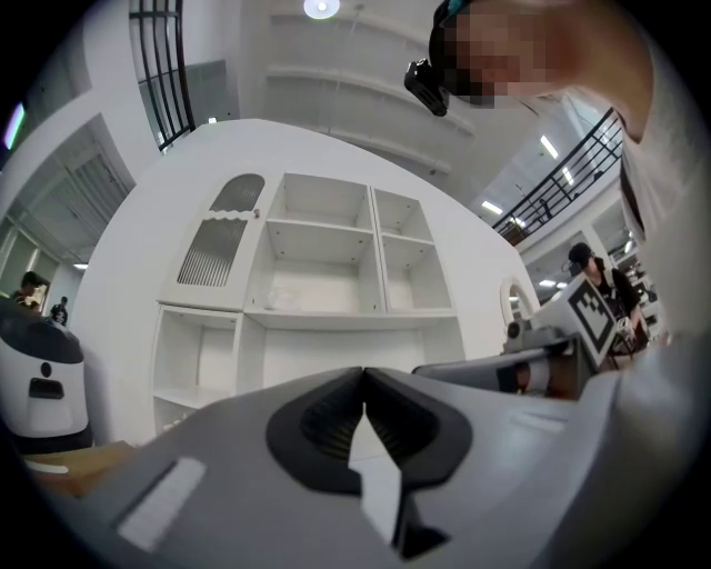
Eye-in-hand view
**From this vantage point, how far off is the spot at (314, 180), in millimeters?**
703 mm

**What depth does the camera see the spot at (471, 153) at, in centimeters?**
346.3 cm

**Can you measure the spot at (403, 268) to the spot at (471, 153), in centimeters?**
528.8 cm

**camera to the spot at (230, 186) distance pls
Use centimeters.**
53.4 cm

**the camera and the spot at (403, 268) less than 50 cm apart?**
No

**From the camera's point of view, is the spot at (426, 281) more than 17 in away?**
Yes

